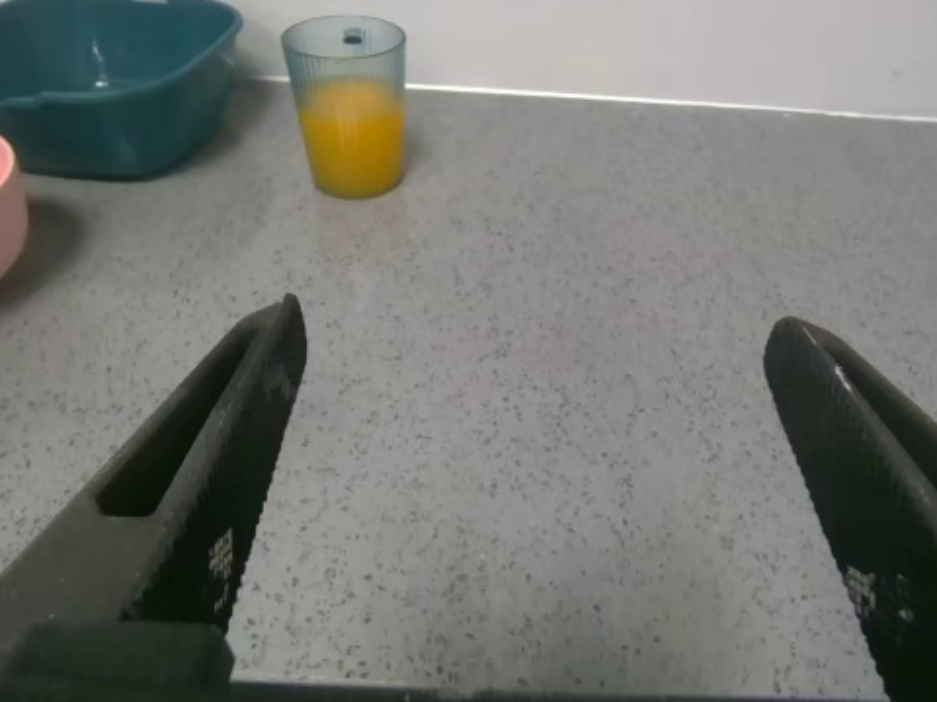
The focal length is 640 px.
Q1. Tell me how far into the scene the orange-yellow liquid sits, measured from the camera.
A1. Measured from the camera, the orange-yellow liquid is 0.432 metres away.

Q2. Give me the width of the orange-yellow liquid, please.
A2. The orange-yellow liquid measures 0.070 metres across.

